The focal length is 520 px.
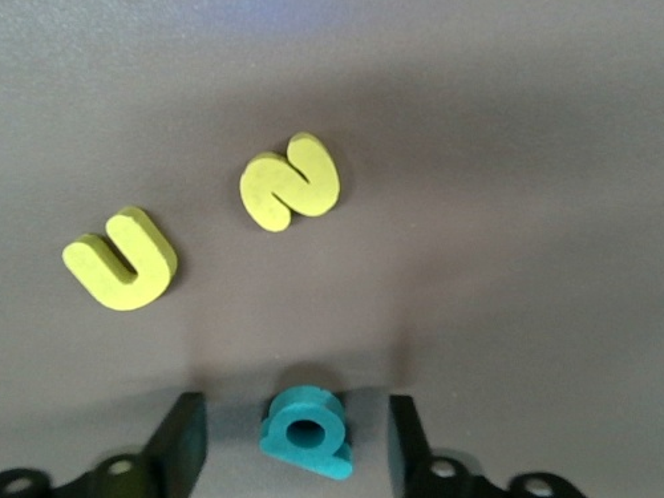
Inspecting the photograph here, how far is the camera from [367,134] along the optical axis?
0.133m

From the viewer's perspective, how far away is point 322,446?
15.8 centimetres

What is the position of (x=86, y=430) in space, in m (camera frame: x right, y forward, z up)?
(-0.078, 0.164, -0.058)

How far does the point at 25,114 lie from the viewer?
128 millimetres

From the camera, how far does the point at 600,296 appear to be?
5.99 inches

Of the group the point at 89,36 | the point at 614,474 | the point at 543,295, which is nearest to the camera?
the point at 89,36

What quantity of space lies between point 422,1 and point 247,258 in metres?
0.080

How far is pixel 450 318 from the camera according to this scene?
153 millimetres

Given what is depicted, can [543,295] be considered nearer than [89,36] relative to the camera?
No

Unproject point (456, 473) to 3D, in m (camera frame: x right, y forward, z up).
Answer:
(0.027, 0.113, -0.049)

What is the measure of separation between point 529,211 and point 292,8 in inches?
3.24

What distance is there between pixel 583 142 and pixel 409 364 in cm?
8.0

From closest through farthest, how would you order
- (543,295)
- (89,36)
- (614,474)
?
(89,36)
(543,295)
(614,474)

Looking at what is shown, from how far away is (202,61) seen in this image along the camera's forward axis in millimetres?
125

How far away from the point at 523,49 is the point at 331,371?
0.105 m

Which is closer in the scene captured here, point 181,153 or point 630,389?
point 181,153

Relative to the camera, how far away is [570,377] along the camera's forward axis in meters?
0.162

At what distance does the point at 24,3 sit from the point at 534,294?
15.4 centimetres

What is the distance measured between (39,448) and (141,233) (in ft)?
0.287

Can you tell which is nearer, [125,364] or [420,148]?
[420,148]

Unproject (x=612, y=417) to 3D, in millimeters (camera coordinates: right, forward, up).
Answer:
(92, 169, -55)

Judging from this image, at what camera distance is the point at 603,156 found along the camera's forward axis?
0.137m

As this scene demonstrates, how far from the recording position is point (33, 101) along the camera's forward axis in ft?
0.418
